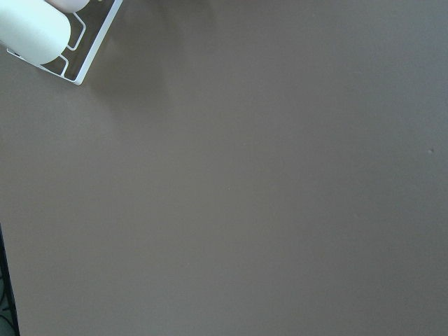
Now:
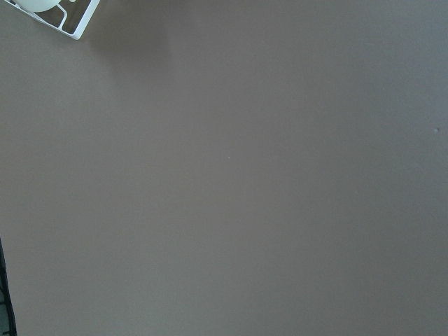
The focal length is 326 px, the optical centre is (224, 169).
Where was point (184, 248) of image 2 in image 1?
[190, 282]
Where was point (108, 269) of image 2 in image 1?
[116, 307]
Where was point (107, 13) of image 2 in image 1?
[106, 59]
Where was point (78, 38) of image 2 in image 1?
[79, 83]
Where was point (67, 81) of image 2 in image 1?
[70, 125]
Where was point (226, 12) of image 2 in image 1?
[218, 51]
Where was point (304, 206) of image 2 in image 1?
[306, 234]
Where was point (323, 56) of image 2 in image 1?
[314, 87]
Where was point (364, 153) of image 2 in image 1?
[361, 178]
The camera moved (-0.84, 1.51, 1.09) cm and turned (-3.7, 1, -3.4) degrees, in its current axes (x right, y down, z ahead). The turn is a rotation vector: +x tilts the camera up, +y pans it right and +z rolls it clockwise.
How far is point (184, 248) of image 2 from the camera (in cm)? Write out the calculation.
Same point in image 1: (190, 282)
Lens distortion: small
Without the rotation = (190, 282) rotated by (3.7, -1, 3.4) degrees = (179, 257)
Disparity in y = 257 − 248 = 9 px, too small to triangulate
Estimated depth ≈ 43.5 cm
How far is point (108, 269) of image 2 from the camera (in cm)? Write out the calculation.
Same point in image 1: (116, 307)
Lens distortion: small
Without the rotation = (116, 307) rotated by (3.7, -1, 3.4) degrees = (105, 277)
Disparity in y = 277 − 269 = 8 px, too small to triangulate
Estimated depth ≈ 44.5 cm
